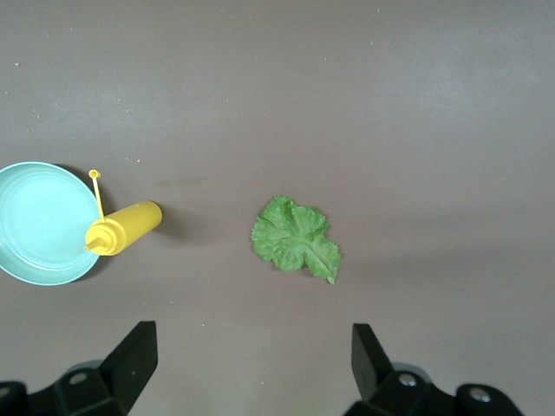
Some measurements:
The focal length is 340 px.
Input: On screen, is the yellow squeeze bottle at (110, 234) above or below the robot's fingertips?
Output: Above
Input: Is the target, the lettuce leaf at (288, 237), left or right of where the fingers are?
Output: Right
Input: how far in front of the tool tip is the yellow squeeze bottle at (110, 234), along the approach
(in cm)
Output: 23.4 cm
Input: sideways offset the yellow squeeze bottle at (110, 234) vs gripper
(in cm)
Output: Left by 18.7 cm
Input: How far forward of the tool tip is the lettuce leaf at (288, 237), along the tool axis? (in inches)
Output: 14.7 in
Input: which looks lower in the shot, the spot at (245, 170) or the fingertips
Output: The fingertips
